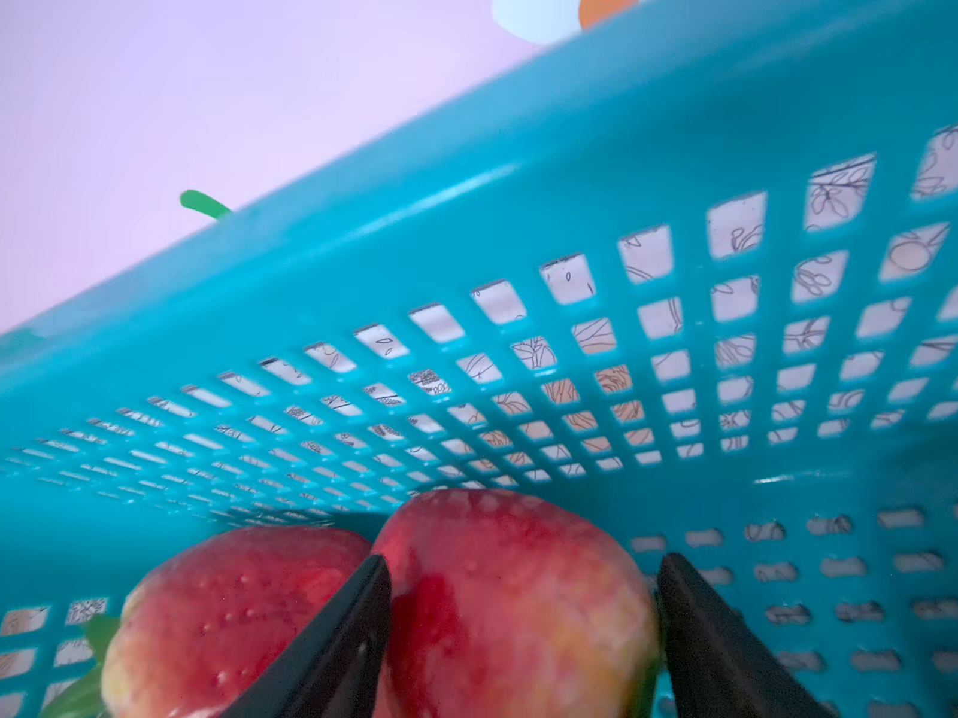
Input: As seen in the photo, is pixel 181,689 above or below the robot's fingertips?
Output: Below
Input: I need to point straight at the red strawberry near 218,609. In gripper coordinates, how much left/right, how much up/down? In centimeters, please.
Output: Left: 9.0 cm, down: 3.0 cm
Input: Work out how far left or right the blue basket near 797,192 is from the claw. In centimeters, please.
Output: Right: 3.2 cm
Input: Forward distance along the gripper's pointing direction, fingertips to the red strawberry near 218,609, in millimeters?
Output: About 13 mm
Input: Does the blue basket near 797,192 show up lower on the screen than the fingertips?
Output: No
